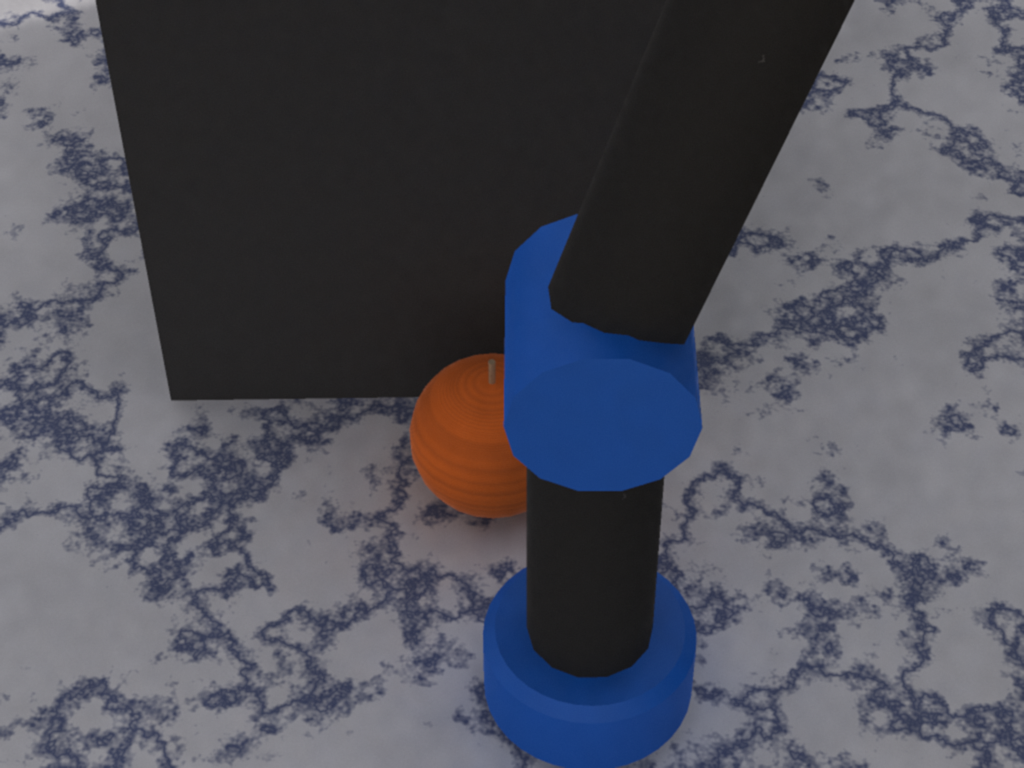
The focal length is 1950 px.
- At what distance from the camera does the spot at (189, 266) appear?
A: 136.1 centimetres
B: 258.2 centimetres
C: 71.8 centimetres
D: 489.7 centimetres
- C
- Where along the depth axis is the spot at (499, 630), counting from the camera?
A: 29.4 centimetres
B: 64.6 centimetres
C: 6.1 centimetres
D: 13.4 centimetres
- B
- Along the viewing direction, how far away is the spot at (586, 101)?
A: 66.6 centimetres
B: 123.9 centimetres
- A
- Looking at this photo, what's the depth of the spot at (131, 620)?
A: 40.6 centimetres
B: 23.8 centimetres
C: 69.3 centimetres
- C
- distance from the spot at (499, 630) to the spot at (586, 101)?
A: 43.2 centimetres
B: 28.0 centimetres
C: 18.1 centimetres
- C
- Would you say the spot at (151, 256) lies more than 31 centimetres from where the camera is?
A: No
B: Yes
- B
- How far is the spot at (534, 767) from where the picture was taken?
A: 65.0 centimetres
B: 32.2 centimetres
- A
